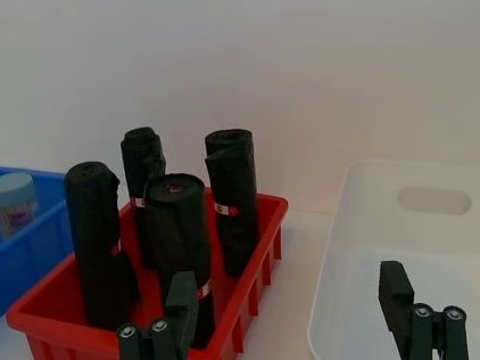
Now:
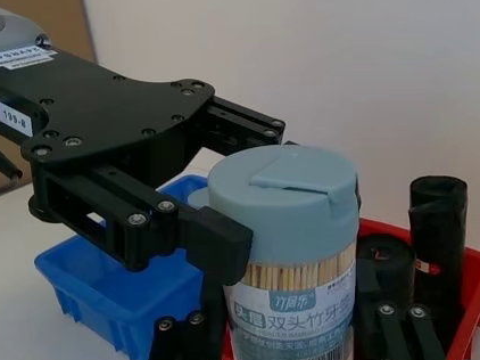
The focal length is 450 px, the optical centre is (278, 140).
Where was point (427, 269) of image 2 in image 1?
[226, 211]
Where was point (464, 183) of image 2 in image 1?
[249, 132]
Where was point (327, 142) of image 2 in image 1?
[137, 121]
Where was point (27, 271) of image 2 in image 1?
out of view
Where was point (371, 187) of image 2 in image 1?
[183, 159]
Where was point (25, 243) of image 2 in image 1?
out of view
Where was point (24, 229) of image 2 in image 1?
out of view
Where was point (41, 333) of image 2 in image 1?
out of view
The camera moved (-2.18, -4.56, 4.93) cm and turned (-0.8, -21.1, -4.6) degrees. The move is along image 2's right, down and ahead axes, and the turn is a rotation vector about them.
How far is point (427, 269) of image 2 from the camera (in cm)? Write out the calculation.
Same point in image 1: (226, 211)
Lens distortion: small
Without the rotation = (226, 211) rotated by (0.8, 21.1, 4.6) degrees = (389, 208)
Parallax in y = 208 - 269 = -61 px
Pixels from centre = 208 - 140 = 68 px
Depth = (focal length · move down - pixels from centre · move ahead) / parallax = (450 · (-4.56) - 68 · 4.93) / (-61) = (-2052 - 335.24) / (-61) = -2387.24 / (-61) = 39.1 cm
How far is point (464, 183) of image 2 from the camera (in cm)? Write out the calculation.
Same point in image 1: (249, 132)
Lens distortion: small
Without the rotation = (249, 132) rotated by (0.8, 21.1, 4.6) degrees = (420, 130)
Parallax in y = 130 - 183 = -53 px
Pixels from centre = 130 - 140 = -10 px
Depth = (focal length · move down - pixels from centre · move ahead) / parallax = (450 · (-4.56) - (-10) · 4.93) / (-53) = (-2052 - (-49.3)) / (-53) = -2002.7 / (-53) = 37.8 cm
